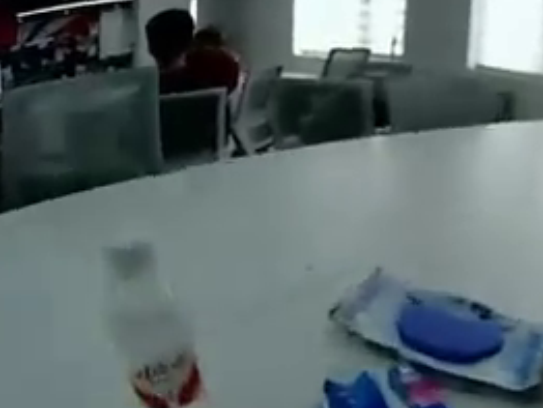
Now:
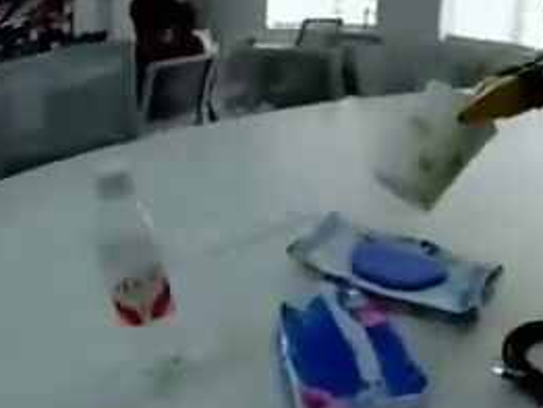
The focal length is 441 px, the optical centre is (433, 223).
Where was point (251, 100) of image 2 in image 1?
[278, 131]
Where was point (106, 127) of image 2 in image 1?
[128, 155]
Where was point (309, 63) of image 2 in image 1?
[339, 95]
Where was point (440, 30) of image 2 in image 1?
[469, 60]
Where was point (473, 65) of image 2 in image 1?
[502, 96]
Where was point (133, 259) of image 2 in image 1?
[156, 339]
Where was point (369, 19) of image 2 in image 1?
[397, 49]
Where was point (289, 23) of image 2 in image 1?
[315, 51]
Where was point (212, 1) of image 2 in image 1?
[237, 28]
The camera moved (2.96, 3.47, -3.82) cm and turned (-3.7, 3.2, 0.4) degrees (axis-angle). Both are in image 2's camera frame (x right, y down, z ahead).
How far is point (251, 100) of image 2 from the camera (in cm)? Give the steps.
Match in image 1: (278, 131)
Lens distortion: too large to triangulate
Depth ≈ 187.2 cm
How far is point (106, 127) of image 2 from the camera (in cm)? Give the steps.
Match in image 1: (128, 155)
Lens distortion: too large to triangulate
Depth ≈ 87.7 cm
